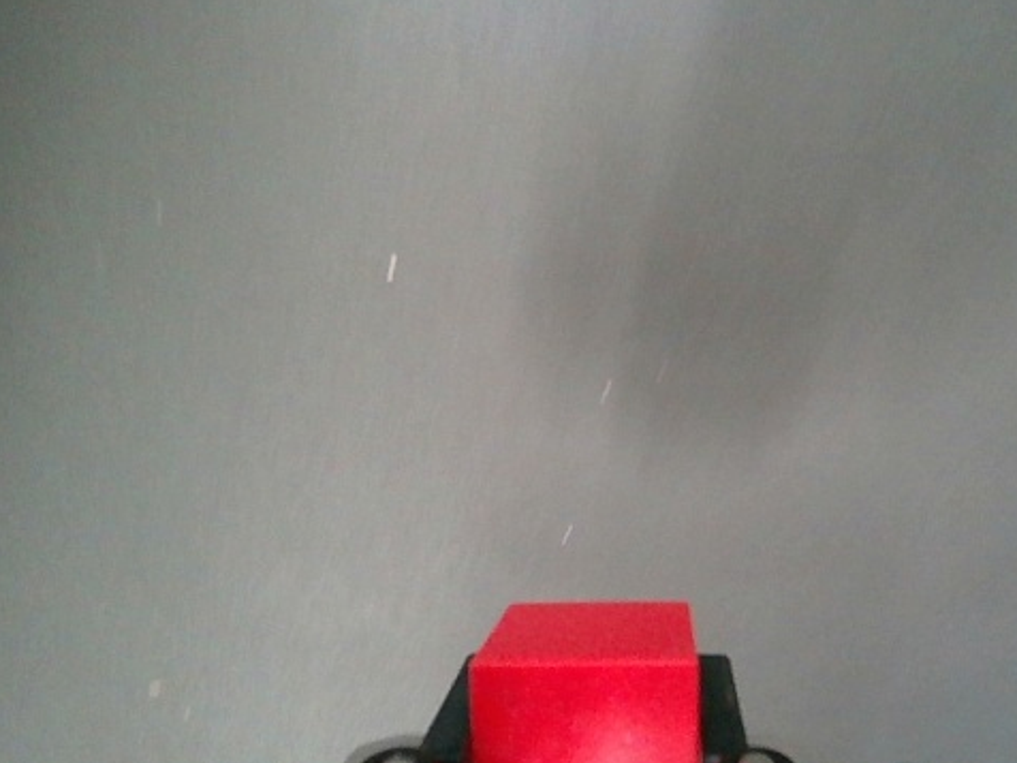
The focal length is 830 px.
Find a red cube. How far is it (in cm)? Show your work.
Position in the image: (582, 746)
Edge pixels: (466, 743), (701, 743)
Size in the image = 701 − 466 = 235 px
Real size ≈ 3.6 cm
Distance = focal length × real size / size in the image = 830 × 3.6 / 235 = 12.7 cm
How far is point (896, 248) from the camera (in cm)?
24.2
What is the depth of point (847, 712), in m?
0.265
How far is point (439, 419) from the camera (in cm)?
24.0
